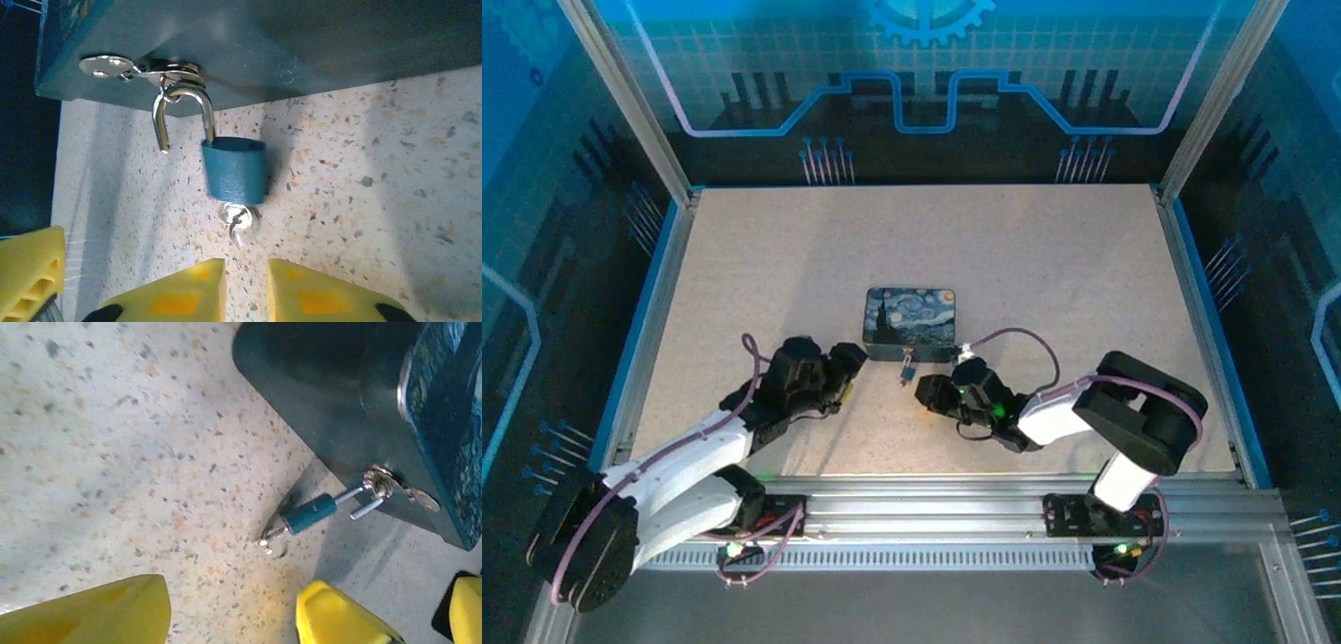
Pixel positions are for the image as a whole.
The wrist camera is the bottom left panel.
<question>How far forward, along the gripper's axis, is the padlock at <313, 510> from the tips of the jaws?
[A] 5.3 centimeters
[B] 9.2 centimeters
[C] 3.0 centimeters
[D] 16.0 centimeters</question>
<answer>B</answer>
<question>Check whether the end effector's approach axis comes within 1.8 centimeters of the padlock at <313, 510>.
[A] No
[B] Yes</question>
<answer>A</answer>
